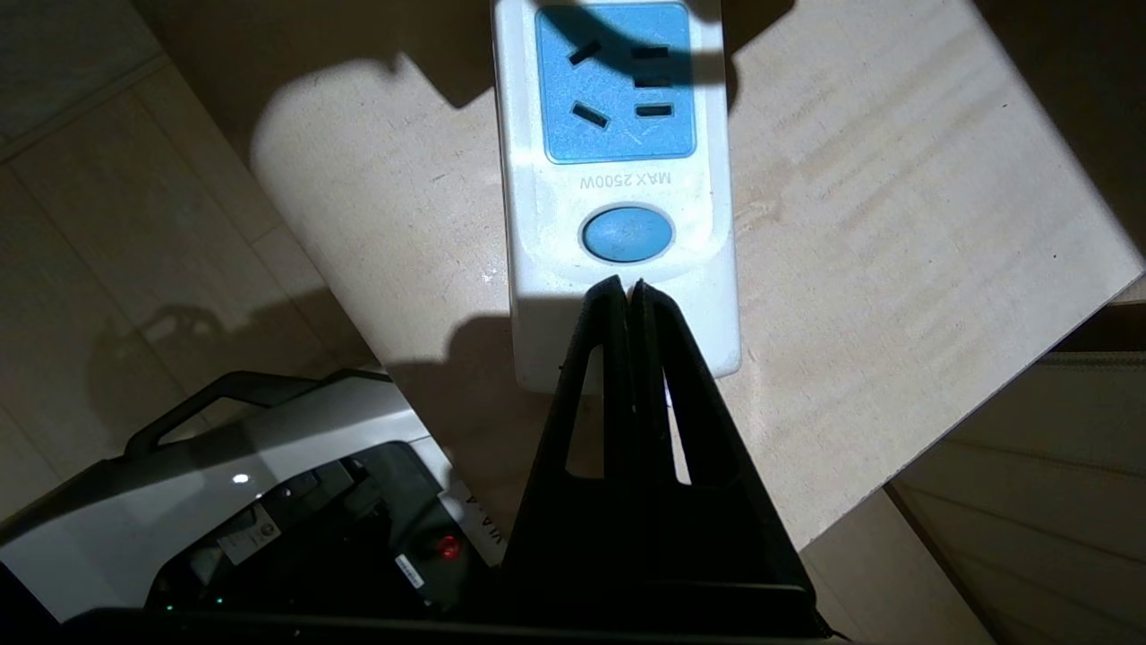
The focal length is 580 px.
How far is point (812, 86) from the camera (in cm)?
18.0
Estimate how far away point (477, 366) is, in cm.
16.2
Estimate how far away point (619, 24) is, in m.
0.128
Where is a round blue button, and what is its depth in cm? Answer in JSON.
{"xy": [627, 234], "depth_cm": 13.1}
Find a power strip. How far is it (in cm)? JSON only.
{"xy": [611, 64], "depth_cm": 12.9}
